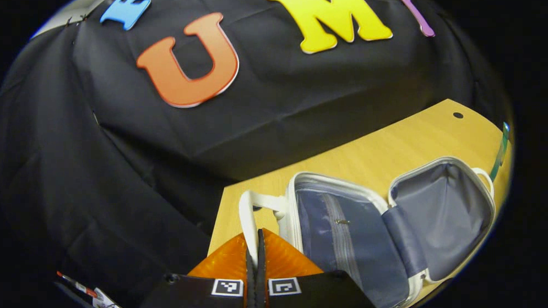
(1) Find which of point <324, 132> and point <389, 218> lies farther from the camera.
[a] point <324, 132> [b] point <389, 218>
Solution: a
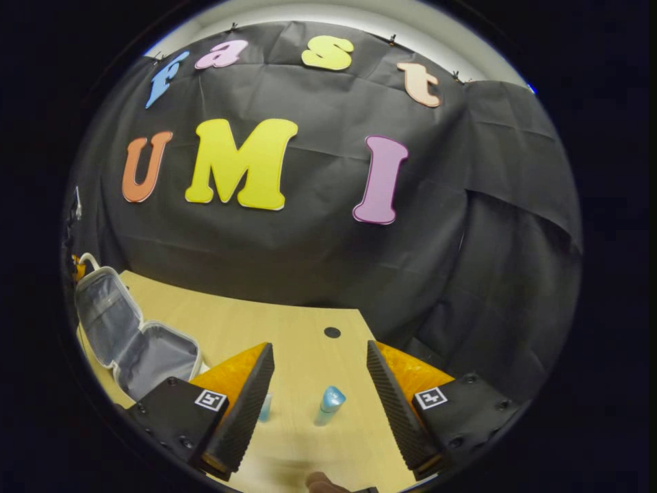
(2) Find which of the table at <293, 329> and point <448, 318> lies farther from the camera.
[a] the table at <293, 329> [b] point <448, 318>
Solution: b
